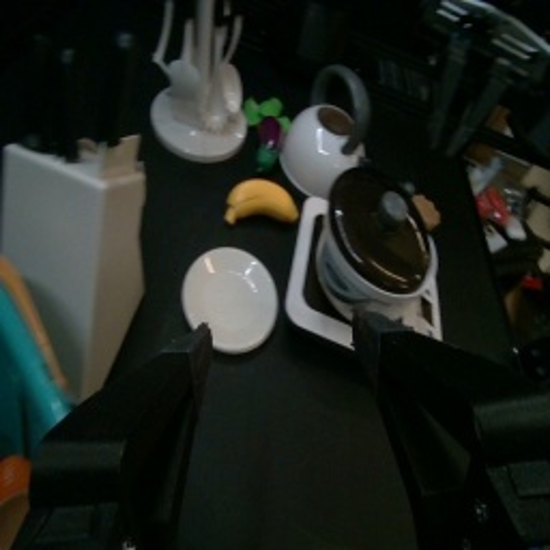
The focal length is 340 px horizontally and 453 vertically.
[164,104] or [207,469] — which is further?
[164,104]

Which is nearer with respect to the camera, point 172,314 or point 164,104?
point 172,314

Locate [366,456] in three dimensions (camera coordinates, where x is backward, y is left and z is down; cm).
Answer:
(-30.8, -8.3, 12.4)

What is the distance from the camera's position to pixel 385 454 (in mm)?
314

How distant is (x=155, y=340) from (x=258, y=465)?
0.415ft

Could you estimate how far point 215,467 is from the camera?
0.276m

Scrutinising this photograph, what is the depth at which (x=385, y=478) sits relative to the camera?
304 mm

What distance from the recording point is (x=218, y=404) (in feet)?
0.980

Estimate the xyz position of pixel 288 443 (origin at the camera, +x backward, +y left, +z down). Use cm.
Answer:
(-29.8, -1.1, 11.1)

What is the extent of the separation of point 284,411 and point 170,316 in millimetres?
128

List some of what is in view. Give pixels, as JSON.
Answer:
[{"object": "white stand", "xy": [194, 108]}, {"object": "white plate", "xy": [230, 295]}]

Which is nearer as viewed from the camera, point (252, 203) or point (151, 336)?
point (151, 336)

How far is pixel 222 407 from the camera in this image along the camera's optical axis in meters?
0.298

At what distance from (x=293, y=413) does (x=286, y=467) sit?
0.037m

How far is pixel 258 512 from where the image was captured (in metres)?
0.268

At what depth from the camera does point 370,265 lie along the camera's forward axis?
0.276 meters

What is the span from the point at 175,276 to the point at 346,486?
8.81 inches

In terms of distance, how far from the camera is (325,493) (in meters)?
0.286
